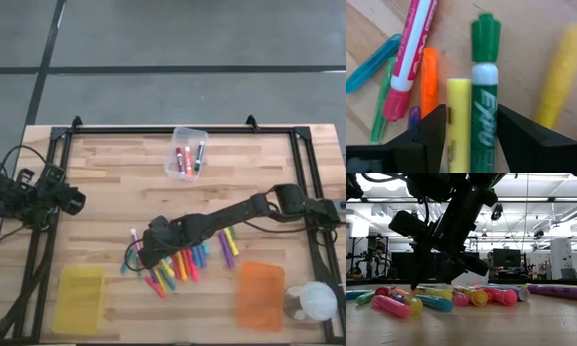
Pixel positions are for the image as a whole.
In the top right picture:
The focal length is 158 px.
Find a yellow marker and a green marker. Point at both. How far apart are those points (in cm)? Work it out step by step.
Yellow marker: at (458, 123), depth ≈ 9.7 cm
Green marker: at (484, 91), depth ≈ 8.9 cm
Offset across the image ≈ 2.5 cm
Depth offset = 9.7 - 8.9 = 0.8 cm
Distance = √(offset across the image² + depth offset²) = √(2.5² + 0.8²) = 2.6 cm
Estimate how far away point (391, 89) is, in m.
0.119
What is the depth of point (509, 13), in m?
0.096
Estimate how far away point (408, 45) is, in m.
0.111
